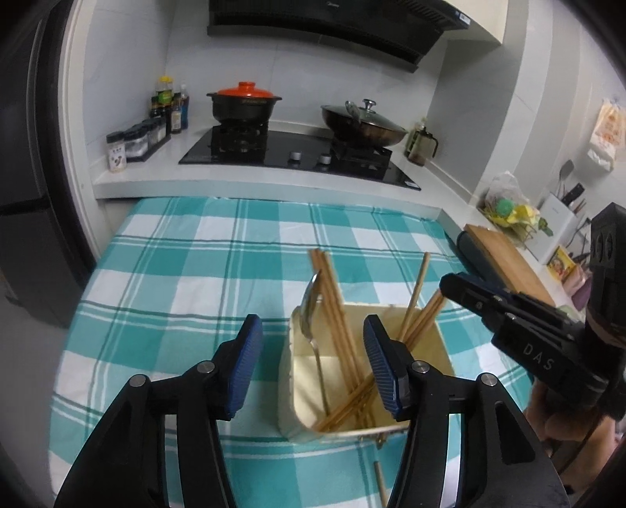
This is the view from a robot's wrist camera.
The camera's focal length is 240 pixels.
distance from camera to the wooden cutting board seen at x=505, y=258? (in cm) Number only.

48.1

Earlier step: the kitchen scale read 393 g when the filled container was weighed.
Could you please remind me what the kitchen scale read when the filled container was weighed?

The kitchen scale read 393 g.

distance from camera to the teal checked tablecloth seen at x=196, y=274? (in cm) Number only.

36.8

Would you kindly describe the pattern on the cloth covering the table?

Teal and white plaid

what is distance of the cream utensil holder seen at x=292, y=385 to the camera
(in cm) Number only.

16.2

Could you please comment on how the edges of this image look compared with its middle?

The image has a wide-angle, curved look, with darkened corners around a brighter middle.

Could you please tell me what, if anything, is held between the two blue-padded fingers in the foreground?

Nothing, the fingers are open

